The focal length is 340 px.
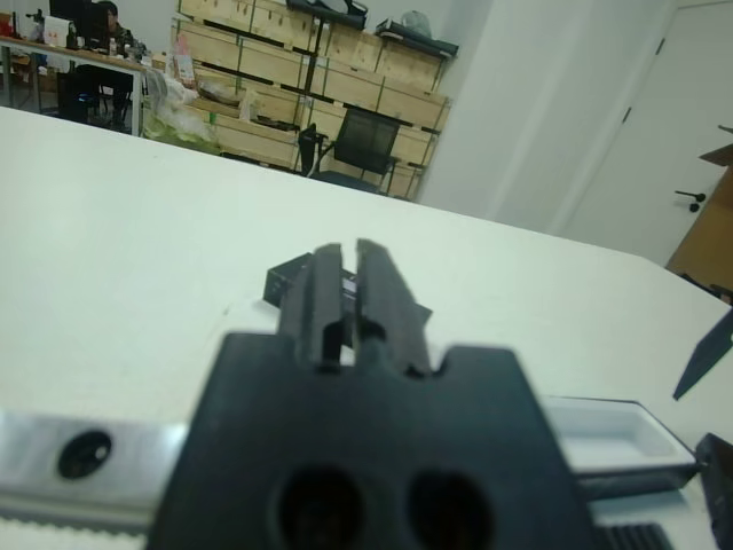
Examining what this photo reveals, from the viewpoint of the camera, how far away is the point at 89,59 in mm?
2393

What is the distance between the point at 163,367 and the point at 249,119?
257.5 centimetres

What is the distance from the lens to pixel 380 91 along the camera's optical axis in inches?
97.10

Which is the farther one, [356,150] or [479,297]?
[356,150]

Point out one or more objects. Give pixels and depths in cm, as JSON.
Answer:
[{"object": "person", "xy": [113, 23], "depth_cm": 293.4}]

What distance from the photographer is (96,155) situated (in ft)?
1.43

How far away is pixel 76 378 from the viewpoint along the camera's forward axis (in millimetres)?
151

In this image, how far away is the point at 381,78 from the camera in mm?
2437

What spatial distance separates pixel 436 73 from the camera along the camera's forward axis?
253.6cm

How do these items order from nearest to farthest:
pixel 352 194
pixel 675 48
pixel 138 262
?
pixel 138 262 → pixel 352 194 → pixel 675 48

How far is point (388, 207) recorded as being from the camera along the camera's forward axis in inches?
23.36

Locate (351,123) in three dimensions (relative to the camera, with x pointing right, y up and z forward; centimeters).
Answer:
(3.1, 100.1, 220.6)

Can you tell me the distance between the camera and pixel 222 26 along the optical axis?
228.8 cm

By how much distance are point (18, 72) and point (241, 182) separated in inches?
159.21

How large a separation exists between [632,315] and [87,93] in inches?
162.50

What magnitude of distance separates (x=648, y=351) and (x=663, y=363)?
0.02 meters

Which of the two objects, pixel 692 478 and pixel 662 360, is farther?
pixel 662 360

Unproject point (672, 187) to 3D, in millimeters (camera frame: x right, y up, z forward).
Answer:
(1898, 517, 1920)
